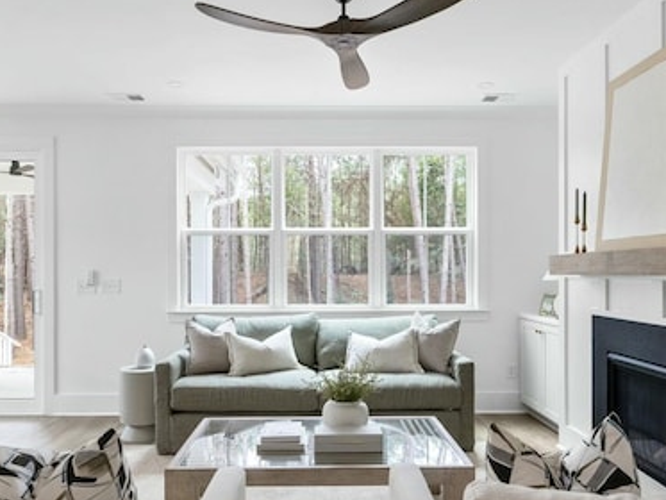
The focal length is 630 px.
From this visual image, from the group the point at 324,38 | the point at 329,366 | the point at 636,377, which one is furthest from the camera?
the point at 329,366

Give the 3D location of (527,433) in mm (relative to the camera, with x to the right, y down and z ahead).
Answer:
(1410, 1329, 4569)

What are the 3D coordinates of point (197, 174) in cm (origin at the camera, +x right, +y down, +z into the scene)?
(-116, -65, 535)

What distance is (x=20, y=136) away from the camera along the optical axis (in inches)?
202

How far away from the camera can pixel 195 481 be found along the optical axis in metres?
2.60

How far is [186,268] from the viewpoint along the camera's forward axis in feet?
17.4

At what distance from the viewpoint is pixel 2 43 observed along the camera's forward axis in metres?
3.64

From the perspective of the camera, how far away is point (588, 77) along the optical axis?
12.3ft

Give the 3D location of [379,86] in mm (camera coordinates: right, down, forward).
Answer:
(335, -1186, 4592)

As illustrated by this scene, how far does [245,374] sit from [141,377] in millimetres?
725

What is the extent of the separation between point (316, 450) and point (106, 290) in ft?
9.74

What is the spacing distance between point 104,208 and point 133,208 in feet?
0.76

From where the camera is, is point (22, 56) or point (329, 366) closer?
point (22, 56)

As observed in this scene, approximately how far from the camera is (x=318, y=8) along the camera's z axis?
125 inches

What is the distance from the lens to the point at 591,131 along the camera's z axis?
3698 millimetres

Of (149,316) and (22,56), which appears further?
(149,316)

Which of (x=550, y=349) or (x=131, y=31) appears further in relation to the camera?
(x=550, y=349)

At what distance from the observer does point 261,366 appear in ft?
14.2

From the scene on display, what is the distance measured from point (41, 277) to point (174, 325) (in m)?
1.15

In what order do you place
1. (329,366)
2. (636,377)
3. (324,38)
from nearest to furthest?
1. (324,38)
2. (636,377)
3. (329,366)

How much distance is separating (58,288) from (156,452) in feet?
6.07

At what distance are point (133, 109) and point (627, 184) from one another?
147 inches

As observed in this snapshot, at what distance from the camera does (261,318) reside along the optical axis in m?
4.81
